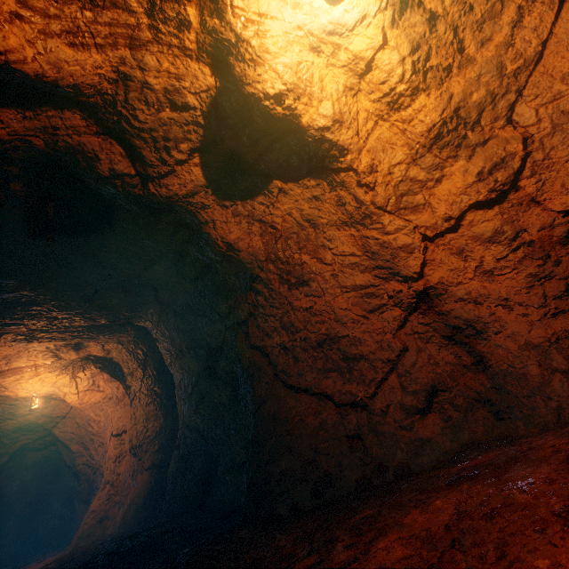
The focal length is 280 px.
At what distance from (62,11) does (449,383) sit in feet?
17.8

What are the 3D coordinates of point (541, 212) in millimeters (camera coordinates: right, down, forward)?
(2840, -790, 3139)

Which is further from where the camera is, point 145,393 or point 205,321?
point 145,393

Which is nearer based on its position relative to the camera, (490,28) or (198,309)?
(490,28)

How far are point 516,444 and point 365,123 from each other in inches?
150

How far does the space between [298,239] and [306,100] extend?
1982mm

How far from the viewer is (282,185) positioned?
4.45m

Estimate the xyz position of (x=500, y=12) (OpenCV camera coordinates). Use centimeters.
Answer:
(231, -291, 304)

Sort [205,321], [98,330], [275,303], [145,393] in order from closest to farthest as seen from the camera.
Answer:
[275,303] < [205,321] < [98,330] < [145,393]

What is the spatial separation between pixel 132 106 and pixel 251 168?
1654 millimetres

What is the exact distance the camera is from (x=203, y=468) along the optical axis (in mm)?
5609

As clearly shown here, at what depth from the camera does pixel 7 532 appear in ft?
32.4

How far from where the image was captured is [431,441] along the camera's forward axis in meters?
3.17

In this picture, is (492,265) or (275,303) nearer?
(492,265)

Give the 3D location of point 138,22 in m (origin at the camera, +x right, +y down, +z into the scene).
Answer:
(-1.45, -2.60, 2.82)

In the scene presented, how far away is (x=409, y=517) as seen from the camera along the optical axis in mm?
2037

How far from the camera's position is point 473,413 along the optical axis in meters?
3.28

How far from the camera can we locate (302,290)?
4.77m

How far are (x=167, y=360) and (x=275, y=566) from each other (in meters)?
5.98

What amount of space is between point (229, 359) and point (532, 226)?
17.5 ft

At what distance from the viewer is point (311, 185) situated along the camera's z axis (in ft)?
14.0

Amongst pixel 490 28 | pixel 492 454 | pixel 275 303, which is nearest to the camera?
pixel 492 454

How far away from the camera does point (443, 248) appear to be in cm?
359
